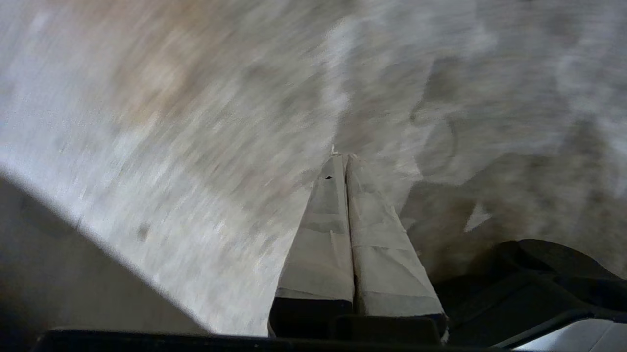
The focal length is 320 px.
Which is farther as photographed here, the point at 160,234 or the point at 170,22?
the point at 160,234

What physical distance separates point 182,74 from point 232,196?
196 millimetres

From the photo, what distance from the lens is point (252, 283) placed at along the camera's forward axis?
512mm

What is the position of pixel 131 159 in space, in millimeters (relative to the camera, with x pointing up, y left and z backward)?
(35, 288, -502)

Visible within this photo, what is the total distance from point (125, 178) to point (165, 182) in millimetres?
66

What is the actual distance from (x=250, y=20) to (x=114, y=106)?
24.5 cm

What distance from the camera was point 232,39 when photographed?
0.43 meters

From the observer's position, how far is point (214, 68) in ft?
1.49

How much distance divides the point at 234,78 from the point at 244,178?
0.493 ft

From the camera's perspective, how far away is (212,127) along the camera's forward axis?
1.590ft

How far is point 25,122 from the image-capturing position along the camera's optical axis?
478mm

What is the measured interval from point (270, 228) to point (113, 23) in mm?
366

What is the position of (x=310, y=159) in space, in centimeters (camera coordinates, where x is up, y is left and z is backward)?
(3.3, 0.3, -48.8)

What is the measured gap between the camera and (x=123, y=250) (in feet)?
1.75

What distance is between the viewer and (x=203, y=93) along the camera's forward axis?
47.0 centimetres

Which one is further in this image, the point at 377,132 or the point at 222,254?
the point at 222,254

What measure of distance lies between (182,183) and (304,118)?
0.22m

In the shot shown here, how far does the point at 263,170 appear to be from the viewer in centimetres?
49.6

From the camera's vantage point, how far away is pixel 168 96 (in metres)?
0.47

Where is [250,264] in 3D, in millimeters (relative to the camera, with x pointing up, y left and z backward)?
(-138, 102, -521)
